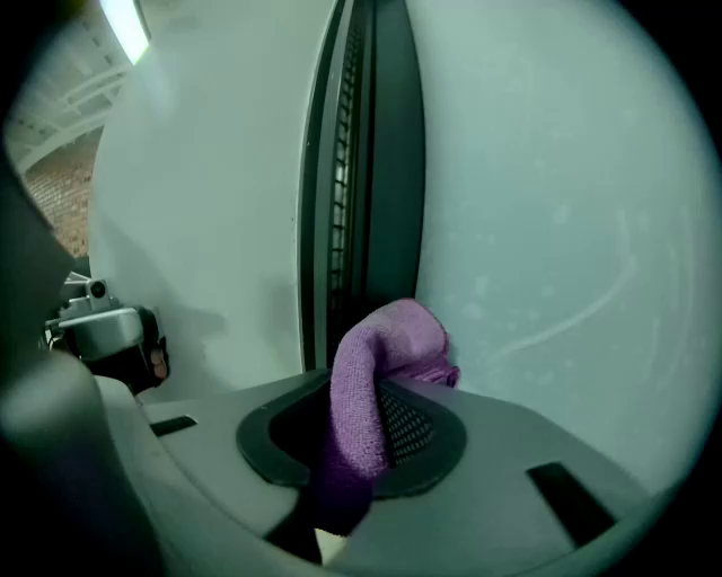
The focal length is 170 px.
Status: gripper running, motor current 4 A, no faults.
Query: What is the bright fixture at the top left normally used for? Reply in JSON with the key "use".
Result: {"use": "lighting the room"}
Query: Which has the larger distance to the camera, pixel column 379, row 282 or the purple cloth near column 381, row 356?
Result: pixel column 379, row 282
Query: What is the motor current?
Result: 4 A
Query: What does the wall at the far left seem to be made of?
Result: It seems to be made of brick.
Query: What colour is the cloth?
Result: Purple
